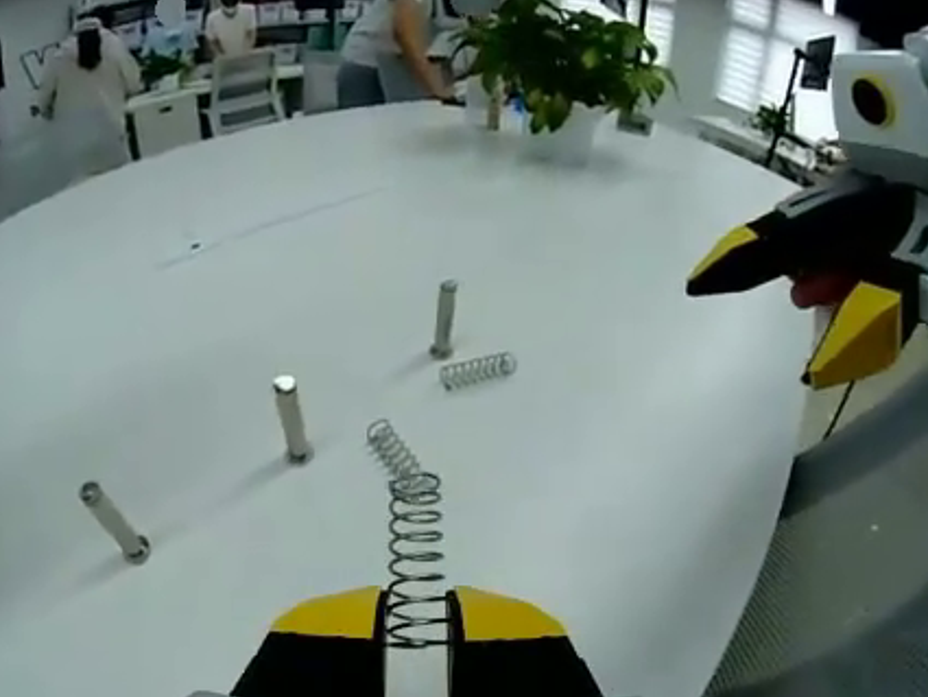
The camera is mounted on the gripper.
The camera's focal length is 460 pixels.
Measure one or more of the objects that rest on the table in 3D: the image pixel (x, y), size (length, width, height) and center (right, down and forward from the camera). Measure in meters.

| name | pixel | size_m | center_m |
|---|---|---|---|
| metal bolt | [134, 547] | [0.015, 0.010, 0.058] | [-0.167, 0.086, 0.166] |
| metal bolt | [284, 387] | [0.013, 0.010, 0.058] | [-0.092, 0.041, 0.234] |

